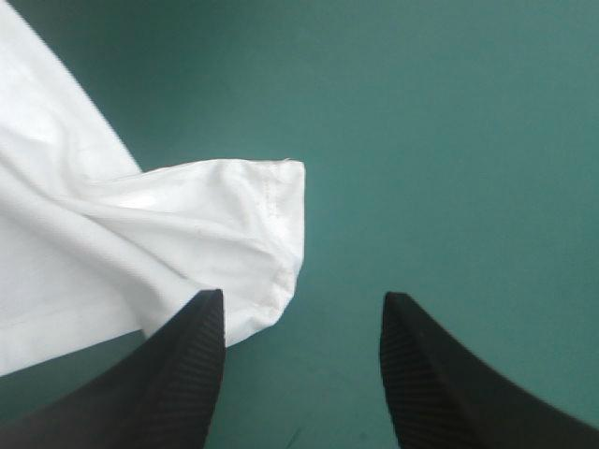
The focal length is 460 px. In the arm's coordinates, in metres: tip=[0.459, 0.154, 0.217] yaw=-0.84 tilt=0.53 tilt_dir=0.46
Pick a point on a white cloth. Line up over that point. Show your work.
White cloth: at (110, 243)
Going straight down, the gripper lands at: (261, 297)
Error right in the picture ≈ -0.074 m
Error up in the picture ≈ 0.026 m
Picture right, in the arm's axes = (cos(yaw), sin(yaw)) = (cos(-0.84), sin(-0.84)) = (0.667, -0.745)
Picture up, in the arm's axes = (-sin(yaw), cos(yaw)) = (0.745, 0.667)
Move = error right × picture right + error up × picture up = -0.074 × (0.667, -0.745) + 0.026 × (0.745, 0.667) = (-0.030, 0.072) m
Target = tip + move = (0.459, 0.154) + (-0.030, 0.072) = (0.429, 0.226) m
Length of the move = √((-0.030)² + 0.072²) = 0.078 m
Lined up before the move (within 0.02 m)? 0.078 ≥ 0.02, so no
